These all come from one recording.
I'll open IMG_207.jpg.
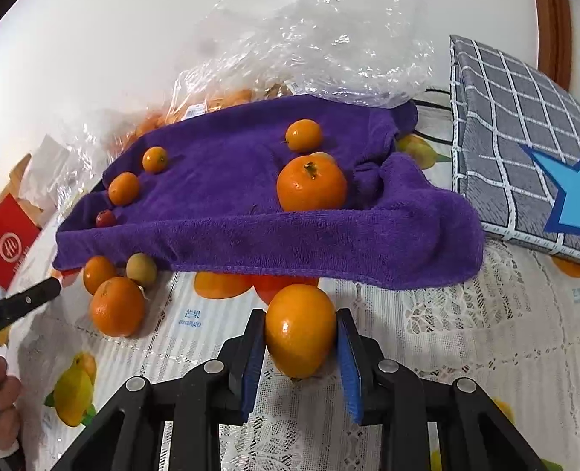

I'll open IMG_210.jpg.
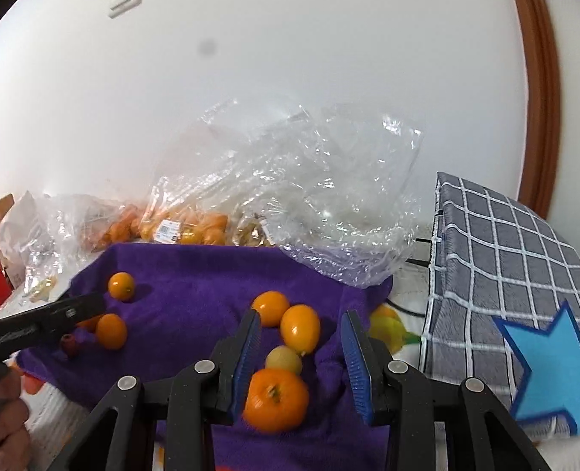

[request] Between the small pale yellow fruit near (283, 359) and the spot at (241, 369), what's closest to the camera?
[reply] The spot at (241, 369).
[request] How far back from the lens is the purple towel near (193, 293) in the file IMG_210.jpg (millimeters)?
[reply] Roughly 273 mm.
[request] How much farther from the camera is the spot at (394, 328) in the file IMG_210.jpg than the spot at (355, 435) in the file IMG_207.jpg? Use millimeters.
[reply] 134 mm.
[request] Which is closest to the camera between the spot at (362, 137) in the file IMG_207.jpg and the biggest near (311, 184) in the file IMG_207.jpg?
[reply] The biggest near (311, 184) in the file IMG_207.jpg.
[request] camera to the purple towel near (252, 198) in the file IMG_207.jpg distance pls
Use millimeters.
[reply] Roughly 203 mm.
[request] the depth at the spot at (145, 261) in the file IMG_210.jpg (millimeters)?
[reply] Roughly 308 mm.
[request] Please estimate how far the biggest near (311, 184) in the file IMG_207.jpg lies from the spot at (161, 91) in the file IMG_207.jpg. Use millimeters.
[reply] Roughly 501 mm.
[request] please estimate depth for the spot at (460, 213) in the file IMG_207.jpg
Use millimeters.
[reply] Roughly 114 mm.
